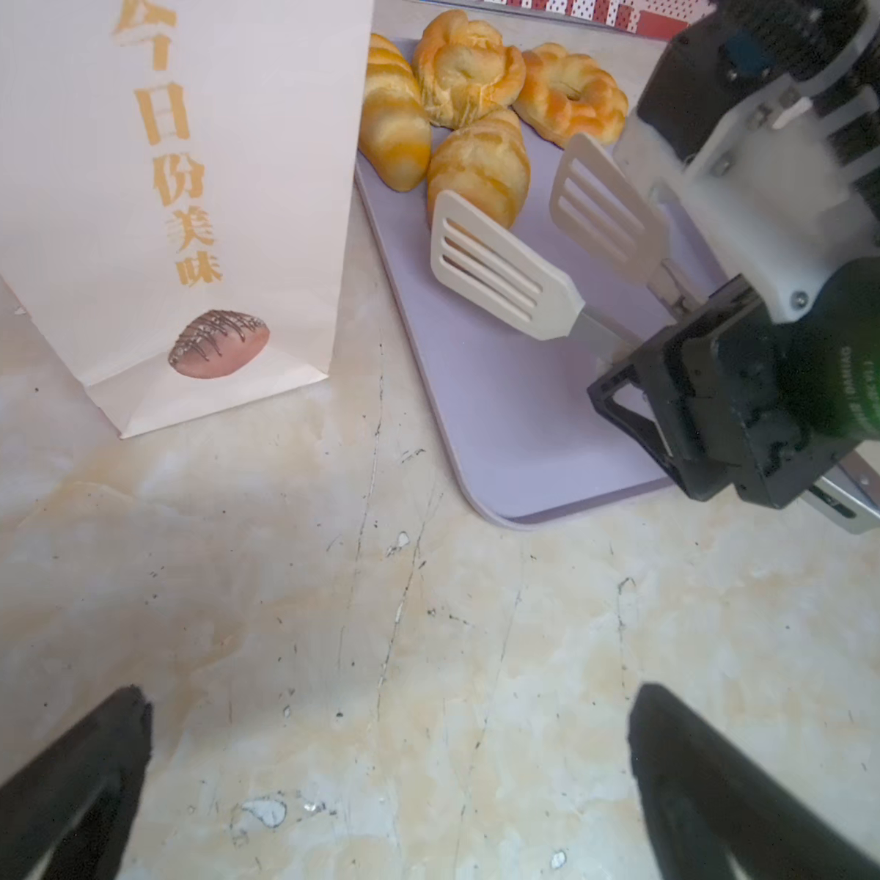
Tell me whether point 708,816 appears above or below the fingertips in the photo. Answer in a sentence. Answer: Point 708,816 appears below the fingertips in the photo.
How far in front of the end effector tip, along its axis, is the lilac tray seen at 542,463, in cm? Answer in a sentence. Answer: Only counting the approach direction, the lilac tray seen at 542,463 is forward of the fingertip plane by 18.6cm.
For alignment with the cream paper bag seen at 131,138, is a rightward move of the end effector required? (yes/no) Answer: no
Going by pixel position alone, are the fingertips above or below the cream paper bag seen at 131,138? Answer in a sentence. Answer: The fingertips appear below the cream paper bag seen at 131,138 in the picture.
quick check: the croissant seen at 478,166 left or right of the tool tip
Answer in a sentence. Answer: With the gripper as reference, the croissant seen at 478,166 sits to the right.
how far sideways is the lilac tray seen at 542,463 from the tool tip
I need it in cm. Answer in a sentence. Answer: The lateral move that lines the hand up with the lilac tray seen at 542,463 is 9.1cm right.
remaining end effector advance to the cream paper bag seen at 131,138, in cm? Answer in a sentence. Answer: Looking down the gripper's axis, the fingertips are behind the cream paper bag seen at 131,138 by 8.3cm.
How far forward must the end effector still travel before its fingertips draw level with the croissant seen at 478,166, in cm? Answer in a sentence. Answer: The gripper's remaining advance to be level with the croissant seen at 478,166 is 28.9cm.
